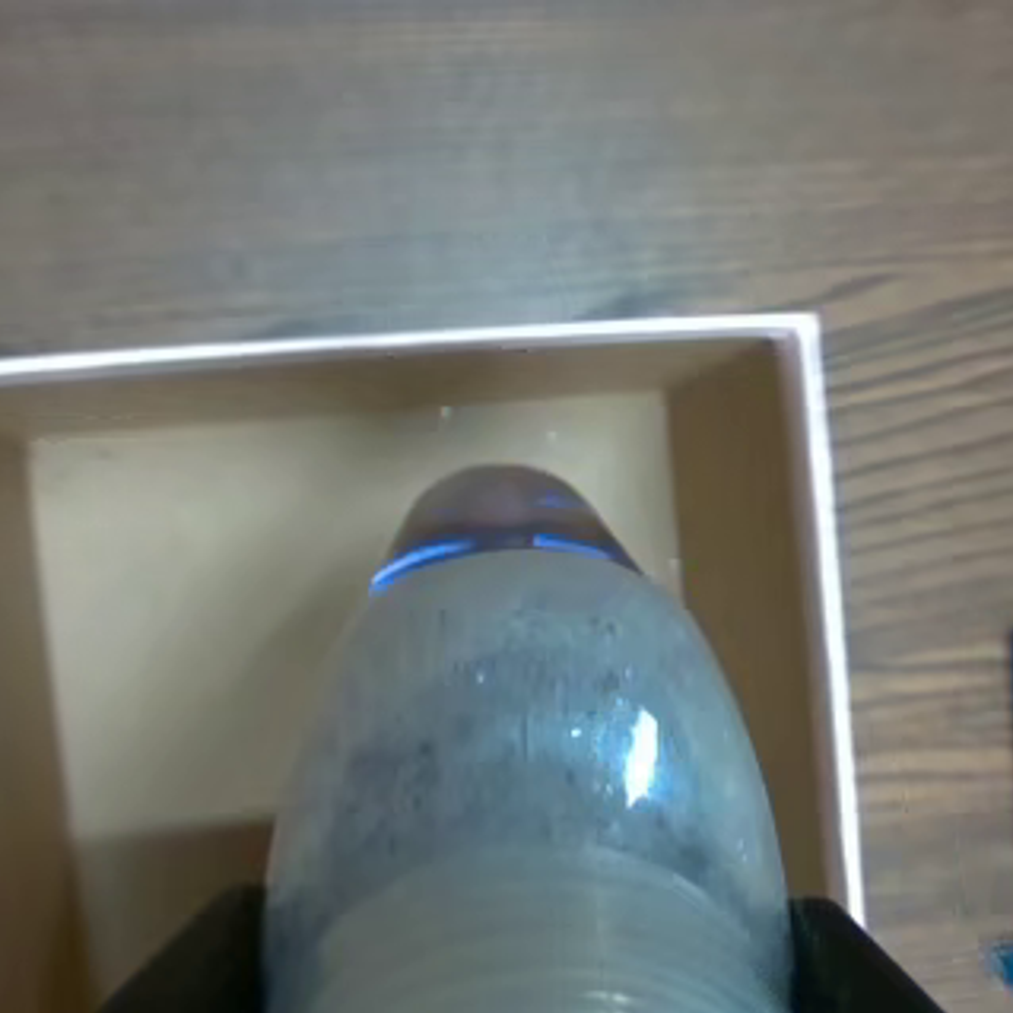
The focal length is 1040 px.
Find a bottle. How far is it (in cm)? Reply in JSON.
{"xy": [528, 957], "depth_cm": 7.1}
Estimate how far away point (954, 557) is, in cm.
32.7
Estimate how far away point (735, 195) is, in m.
0.311
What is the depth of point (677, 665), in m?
0.097
